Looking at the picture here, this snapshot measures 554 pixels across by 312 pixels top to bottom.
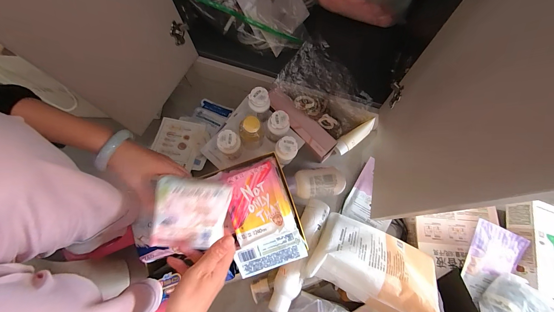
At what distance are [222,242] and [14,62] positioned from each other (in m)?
0.608

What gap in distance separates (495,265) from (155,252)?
0.675 metres

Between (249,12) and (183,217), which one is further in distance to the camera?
(249,12)

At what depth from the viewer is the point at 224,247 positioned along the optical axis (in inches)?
11.89

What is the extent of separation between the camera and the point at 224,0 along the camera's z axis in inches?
21.16

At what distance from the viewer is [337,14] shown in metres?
0.684

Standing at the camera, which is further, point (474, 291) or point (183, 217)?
point (474, 291)

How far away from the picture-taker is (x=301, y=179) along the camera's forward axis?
1.882ft

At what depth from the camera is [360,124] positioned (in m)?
0.641

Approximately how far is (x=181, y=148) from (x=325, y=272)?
47.6cm

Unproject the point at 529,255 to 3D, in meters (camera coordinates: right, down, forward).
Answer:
(0.534, 0.209, 0.494)

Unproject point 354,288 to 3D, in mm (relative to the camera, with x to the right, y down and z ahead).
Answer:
(146, 250, 443)

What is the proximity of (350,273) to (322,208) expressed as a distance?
0.525 ft

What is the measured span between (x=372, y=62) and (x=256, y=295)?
77.8cm

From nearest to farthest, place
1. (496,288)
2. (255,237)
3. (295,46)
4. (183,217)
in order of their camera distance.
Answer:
(183,217)
(255,237)
(496,288)
(295,46)

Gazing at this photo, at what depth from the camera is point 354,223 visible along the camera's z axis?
55.2cm

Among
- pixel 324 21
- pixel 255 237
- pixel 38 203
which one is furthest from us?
pixel 324 21

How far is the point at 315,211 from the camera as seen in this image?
561 millimetres

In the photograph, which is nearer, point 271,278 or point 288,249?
point 288,249

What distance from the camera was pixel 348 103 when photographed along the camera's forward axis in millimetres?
627

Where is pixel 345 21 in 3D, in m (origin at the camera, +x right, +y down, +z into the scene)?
(0.210, -0.411, 0.716)

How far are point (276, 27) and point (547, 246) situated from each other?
2.550 ft

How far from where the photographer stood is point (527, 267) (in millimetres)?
490
